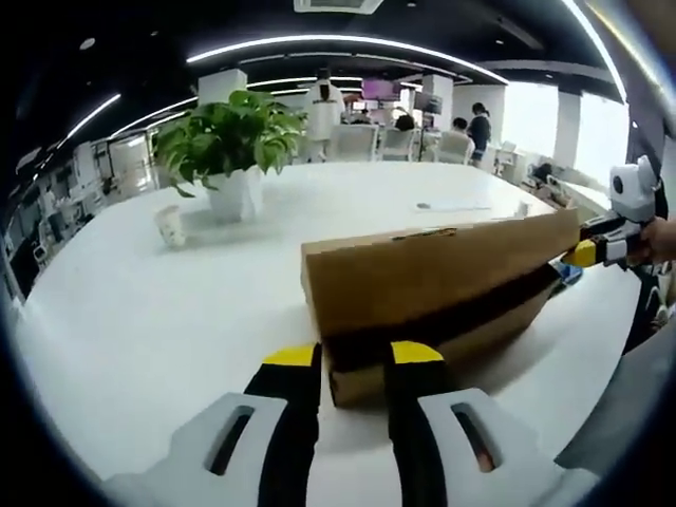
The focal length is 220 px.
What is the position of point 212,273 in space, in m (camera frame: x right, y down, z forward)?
(-0.232, 0.049, 0.335)

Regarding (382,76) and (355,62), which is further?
(382,76)

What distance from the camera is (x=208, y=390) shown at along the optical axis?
0.167 meters

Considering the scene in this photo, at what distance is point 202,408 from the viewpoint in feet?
0.482

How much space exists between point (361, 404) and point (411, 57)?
631.9cm

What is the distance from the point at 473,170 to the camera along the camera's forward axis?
1.047m

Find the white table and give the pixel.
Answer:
(148,306)

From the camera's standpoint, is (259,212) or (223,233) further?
(259,212)

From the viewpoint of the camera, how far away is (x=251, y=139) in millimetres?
402

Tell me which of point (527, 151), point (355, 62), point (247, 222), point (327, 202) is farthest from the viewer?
point (355, 62)

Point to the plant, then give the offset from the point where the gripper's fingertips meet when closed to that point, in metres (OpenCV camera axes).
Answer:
(228,143), offset (-0.238, -0.256, 0.250)

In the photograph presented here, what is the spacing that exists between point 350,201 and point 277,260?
0.292m

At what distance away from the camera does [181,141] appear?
0.310 m

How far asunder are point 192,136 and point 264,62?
5.672 metres

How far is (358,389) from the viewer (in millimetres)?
156

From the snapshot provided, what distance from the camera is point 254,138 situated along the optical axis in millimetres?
407

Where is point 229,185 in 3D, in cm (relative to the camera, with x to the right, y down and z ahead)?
(-26.1, -13.1, 43.6)

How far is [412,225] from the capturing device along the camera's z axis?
18.78 inches

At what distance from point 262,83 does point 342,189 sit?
6553mm
